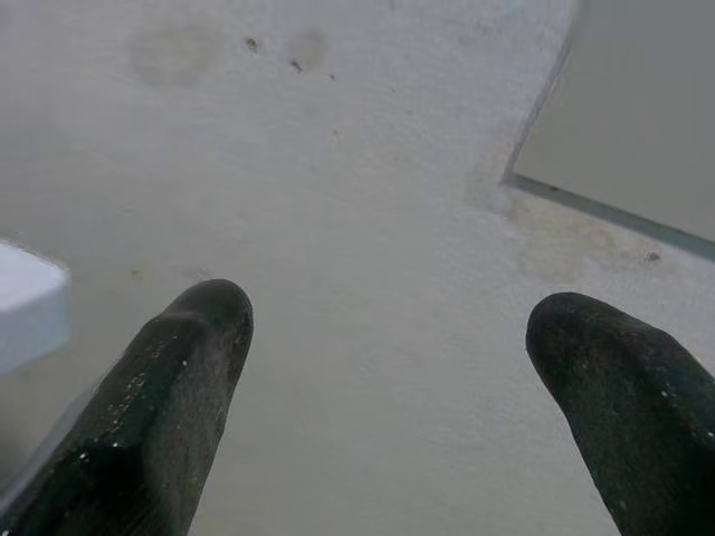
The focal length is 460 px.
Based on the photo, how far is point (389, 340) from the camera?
337 millimetres

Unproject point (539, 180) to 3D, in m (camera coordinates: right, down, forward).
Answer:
(0.102, -0.051, 0.265)

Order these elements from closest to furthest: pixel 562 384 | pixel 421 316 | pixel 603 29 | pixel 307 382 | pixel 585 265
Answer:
1. pixel 562 384
2. pixel 603 29
3. pixel 585 265
4. pixel 421 316
5. pixel 307 382

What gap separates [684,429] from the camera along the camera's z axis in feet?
0.200

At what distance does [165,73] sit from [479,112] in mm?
225

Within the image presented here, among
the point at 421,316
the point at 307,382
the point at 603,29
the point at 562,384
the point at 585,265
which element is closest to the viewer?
the point at 562,384

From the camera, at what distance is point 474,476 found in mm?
353

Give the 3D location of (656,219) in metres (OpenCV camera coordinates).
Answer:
(0.162, -0.027, 0.251)

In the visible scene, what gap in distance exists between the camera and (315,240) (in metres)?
0.330

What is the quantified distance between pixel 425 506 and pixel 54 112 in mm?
449

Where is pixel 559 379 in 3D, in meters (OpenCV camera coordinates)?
(0.040, 0.023, 0.093)

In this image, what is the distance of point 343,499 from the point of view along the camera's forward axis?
16.08 inches

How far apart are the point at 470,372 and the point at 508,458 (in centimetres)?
7.5

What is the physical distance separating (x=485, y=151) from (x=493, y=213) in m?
0.038

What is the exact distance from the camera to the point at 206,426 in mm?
78

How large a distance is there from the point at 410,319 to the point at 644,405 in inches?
10.18

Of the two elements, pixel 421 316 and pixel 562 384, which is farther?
pixel 421 316

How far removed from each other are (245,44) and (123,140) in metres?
0.135

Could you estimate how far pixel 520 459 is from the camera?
1.096 feet

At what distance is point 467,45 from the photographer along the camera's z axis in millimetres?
256

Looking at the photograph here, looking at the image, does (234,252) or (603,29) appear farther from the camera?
(234,252)

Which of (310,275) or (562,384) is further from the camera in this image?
(310,275)

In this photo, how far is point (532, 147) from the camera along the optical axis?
26.0cm
